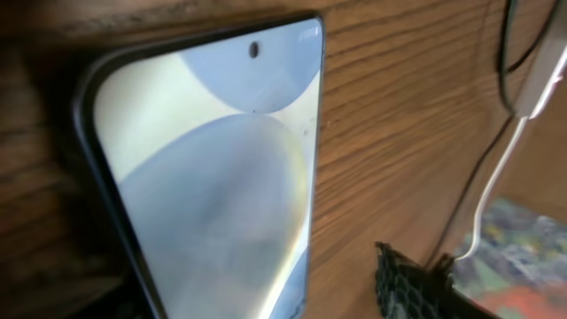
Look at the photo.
closer one? the spot at pixel [205, 122] / the spot at pixel [456, 252]
Tell me briefly.
The closer one is the spot at pixel [205, 122].
the depth at the spot at pixel [119, 267]? A rough figure will do. Tell me briefly.
The camera is 3 in from the spot at pixel [119, 267].
State how much farther from the camera the spot at pixel [544, 197] is than the spot at pixel [239, 148]. A rough figure will do. Tell me briefly.
About 26 in.
Checking: how far is the spot at pixel [484, 150] from my camera right now? A rough figure will do. Tell me briefly.
Roughly 15 in from the viewpoint.
Estimate depth: the spot at pixel [66, 281]. A rough figure will do. Tell me briefly.
About 3 in from the camera.
Determine the distance from the spot at pixel [66, 281] to the spot at pixel [456, 252]. A rough figure will do. Tell me briefly.
My estimate is 27 in.
